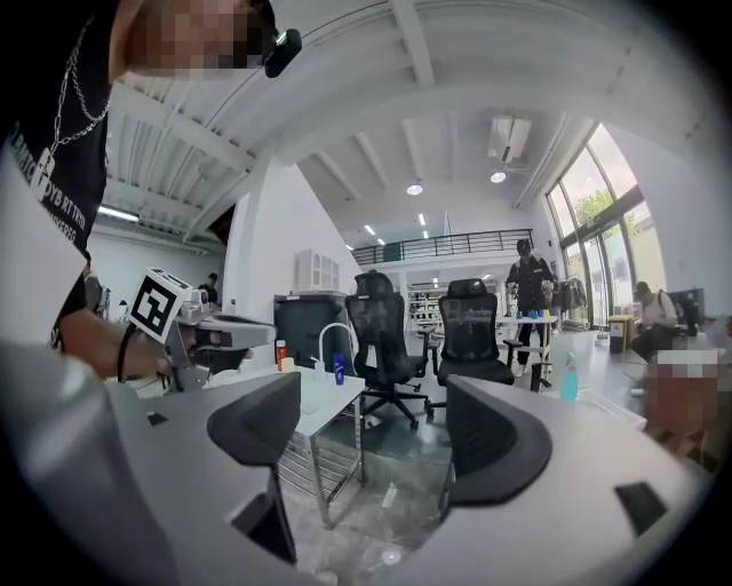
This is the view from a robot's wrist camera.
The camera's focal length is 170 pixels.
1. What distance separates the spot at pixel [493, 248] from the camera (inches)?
roughly 217.8 inches
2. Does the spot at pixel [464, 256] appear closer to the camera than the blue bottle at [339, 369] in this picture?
no
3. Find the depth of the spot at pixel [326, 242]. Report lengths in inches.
roughly 141.8 inches
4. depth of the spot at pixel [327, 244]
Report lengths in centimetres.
roughly 364.4 centimetres
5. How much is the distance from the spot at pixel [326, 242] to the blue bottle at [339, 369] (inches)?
roughly 124.9 inches
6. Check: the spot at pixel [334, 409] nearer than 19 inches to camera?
no
